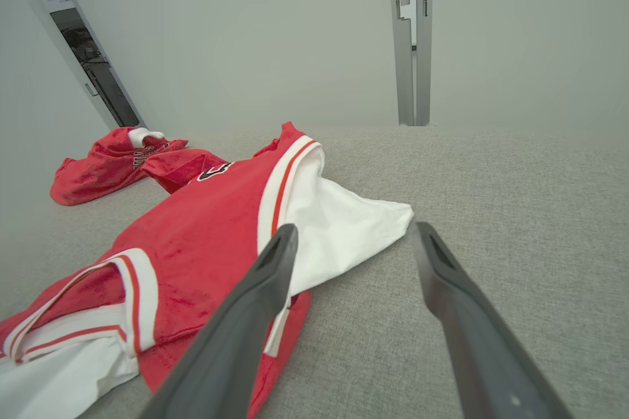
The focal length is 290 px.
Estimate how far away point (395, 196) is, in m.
0.262
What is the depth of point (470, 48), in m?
0.575
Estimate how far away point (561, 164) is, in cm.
26.8
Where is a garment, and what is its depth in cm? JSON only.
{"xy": [96, 175], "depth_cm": 36.1}
